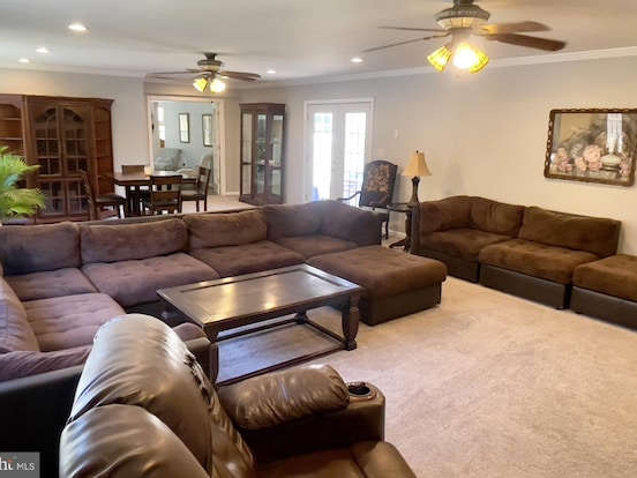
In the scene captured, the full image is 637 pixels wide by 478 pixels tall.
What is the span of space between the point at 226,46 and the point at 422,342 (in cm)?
349

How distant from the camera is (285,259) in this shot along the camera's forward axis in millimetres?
4333

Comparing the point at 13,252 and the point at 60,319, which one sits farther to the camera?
the point at 13,252

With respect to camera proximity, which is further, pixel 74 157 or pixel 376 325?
pixel 74 157

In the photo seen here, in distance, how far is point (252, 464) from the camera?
57.1 inches

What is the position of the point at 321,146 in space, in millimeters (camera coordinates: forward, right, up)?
(8298, 52, 1580)

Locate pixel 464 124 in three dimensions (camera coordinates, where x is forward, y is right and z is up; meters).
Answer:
(5.99, 1.81, 1.42)

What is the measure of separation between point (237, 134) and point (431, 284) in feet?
23.8

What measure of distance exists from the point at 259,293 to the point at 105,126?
229 inches

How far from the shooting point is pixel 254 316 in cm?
297

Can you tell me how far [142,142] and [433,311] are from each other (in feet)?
19.9

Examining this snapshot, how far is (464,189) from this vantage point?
610 centimetres

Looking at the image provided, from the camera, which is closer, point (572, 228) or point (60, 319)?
point (60, 319)

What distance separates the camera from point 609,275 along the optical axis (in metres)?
4.02

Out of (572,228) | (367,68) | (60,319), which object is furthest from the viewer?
(367,68)

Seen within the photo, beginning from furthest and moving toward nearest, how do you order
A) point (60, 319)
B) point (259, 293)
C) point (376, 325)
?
1. point (376, 325)
2. point (259, 293)
3. point (60, 319)

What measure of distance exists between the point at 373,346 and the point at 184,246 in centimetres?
193

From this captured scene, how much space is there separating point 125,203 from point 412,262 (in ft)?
14.9

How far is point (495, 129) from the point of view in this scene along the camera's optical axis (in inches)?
223

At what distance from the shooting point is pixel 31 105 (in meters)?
7.06

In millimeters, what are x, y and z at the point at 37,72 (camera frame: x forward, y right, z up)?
(7354, -4167, 2475)

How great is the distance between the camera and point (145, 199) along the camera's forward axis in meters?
6.96

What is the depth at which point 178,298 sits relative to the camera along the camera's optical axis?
320 cm
